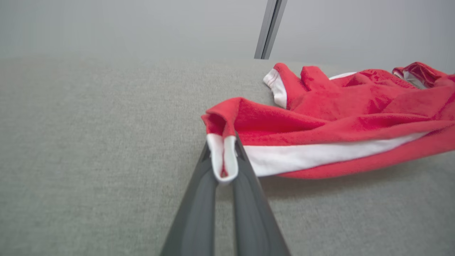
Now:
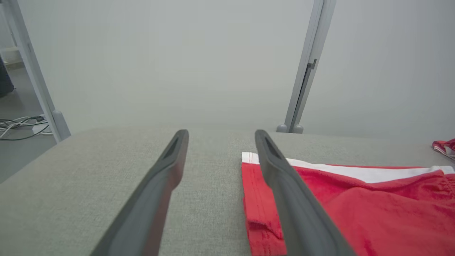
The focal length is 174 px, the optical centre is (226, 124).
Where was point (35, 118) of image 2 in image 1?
out of view
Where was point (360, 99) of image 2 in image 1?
[331, 31]
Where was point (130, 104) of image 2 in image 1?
[70, 34]
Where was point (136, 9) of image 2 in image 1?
out of view
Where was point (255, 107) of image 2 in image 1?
[223, 38]
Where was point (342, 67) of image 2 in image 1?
out of view
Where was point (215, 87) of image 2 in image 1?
[174, 11]
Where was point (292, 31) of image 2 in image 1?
out of view
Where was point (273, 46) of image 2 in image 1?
out of view
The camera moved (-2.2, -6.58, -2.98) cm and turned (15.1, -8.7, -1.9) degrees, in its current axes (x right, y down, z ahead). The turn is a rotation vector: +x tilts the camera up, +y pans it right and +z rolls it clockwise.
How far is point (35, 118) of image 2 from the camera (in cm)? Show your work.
Same point in image 1: out of view, so can't triangulate
Estimated depth ≈ 104.3 cm
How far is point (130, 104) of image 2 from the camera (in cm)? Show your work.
Same point in image 1: (70, 34)
Lens distortion: too large to triangulate
Estimated depth ≈ 69.1 cm
